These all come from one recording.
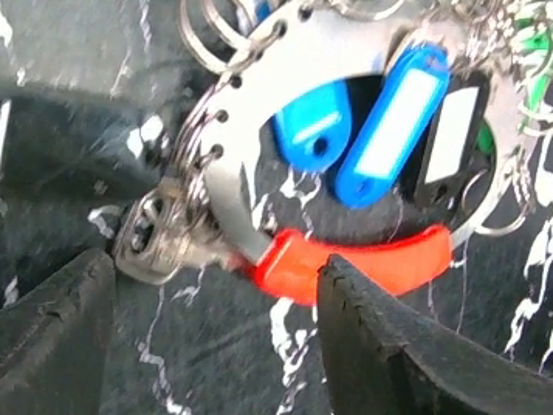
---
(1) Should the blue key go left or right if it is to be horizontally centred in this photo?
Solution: Left
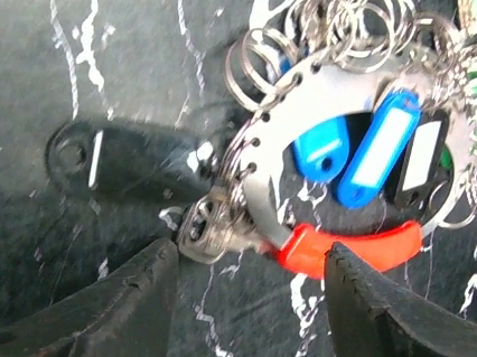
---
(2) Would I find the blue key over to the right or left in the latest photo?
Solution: Right
